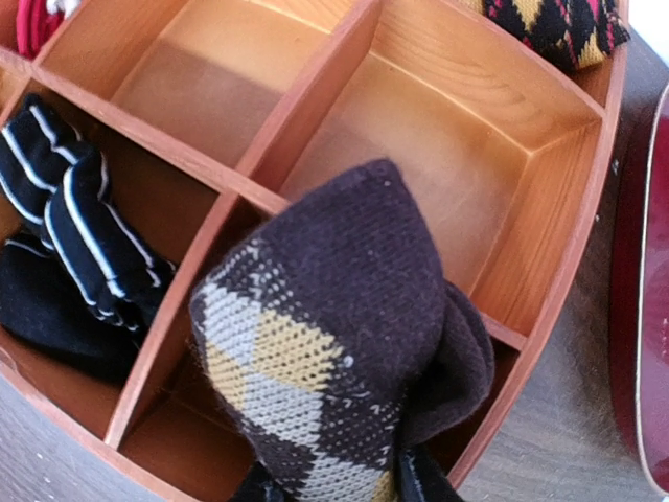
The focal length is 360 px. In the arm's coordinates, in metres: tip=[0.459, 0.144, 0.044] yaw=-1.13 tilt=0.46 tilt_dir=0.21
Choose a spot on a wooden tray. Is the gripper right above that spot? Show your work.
Wooden tray: at (224, 107)
Spot straight below the gripper: (345, 439)
Gap right in the picture ≈ -0.040 m
Gap up in the picture ≈ 0.112 m
Picture right, in the arm's axes = (cos(yaw), sin(yaw)) = (cos(-1.13), sin(-1.13)) = (0.427, -0.904)
Picture up, in the arm's axes = (-sin(yaw), cos(yaw)) = (0.904, 0.427)
Move = gap right · picture right + gap up · picture up = -0.040 · (0.427, -0.904) + 0.112 · (0.904, 0.427) = (0.084, 0.084) m
Goal = tip + move = (0.459, 0.144) + (0.084, 0.084) = (0.543, 0.228) m
Distance to move = √(0.084² + 0.084²) = 0.119 m
Lined up (within 0.02 m)? 0.119 ≥ 0.02, so no
